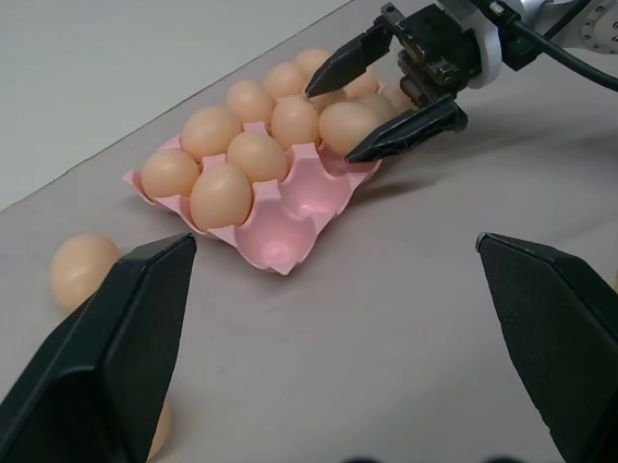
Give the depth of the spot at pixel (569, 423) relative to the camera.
2.9 in.
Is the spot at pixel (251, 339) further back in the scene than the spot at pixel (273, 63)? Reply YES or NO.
NO.
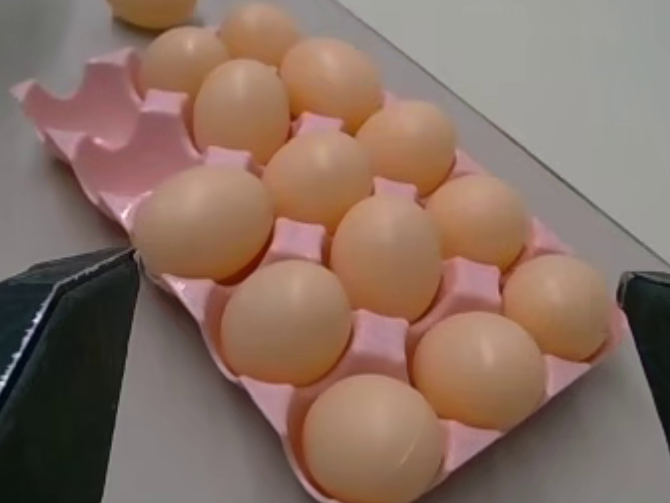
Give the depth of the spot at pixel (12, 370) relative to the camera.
2.5 in.
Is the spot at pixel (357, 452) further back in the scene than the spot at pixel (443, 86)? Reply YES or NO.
NO.
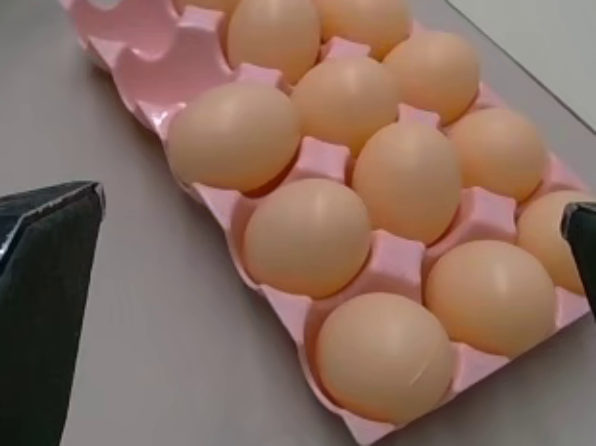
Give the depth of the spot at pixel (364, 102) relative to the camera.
11.1 in.
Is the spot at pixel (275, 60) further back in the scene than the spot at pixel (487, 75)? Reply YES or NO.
NO.
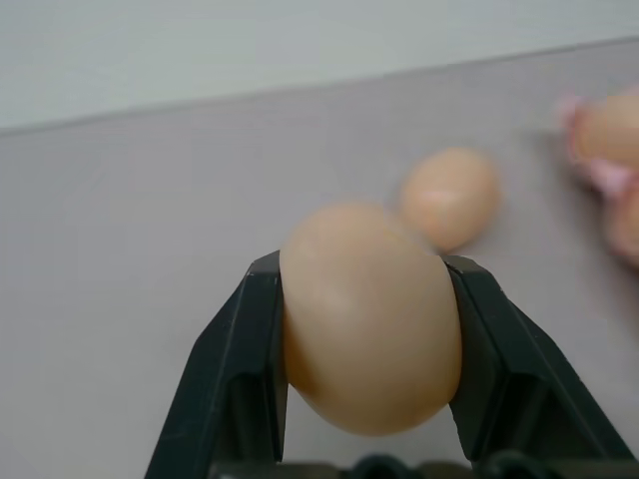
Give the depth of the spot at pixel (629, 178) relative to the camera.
6.3 in.
